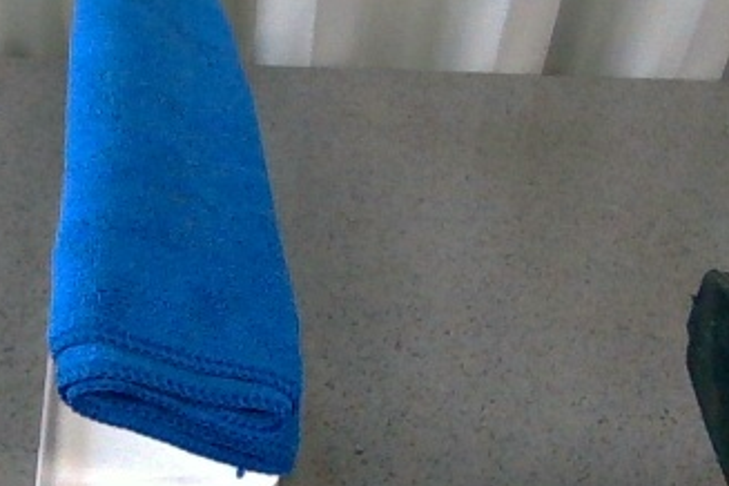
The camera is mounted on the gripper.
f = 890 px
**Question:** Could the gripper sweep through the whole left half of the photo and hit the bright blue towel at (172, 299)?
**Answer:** yes

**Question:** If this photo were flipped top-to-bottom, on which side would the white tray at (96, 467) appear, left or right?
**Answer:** left

